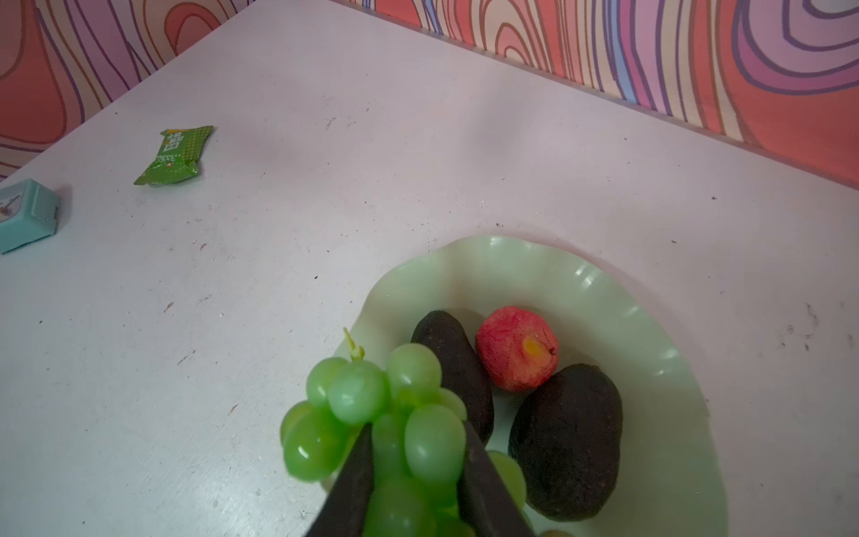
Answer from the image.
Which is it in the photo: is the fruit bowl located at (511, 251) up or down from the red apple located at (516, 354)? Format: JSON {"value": "up"}
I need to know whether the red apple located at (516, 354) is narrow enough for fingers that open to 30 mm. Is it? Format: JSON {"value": false}
